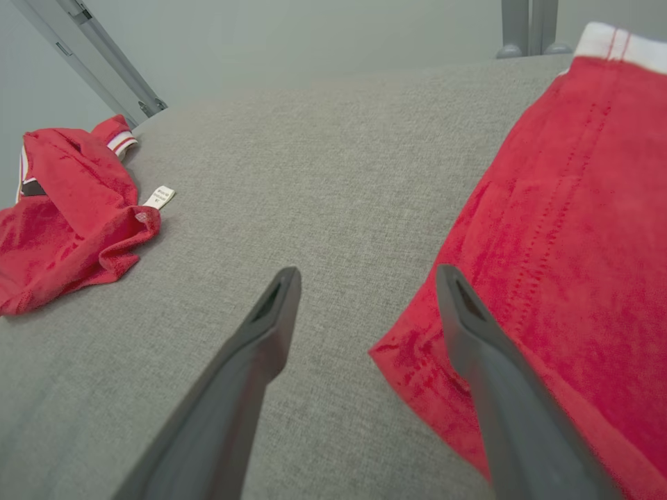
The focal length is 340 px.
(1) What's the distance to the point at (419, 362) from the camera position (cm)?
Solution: 10.4 cm
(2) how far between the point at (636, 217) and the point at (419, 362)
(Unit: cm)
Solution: 7.7 cm
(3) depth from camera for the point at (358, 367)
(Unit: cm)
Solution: 15.2 cm
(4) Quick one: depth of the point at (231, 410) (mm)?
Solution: 66 mm
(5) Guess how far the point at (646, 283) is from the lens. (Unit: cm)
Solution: 8.5 cm
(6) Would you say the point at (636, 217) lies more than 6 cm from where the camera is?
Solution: yep
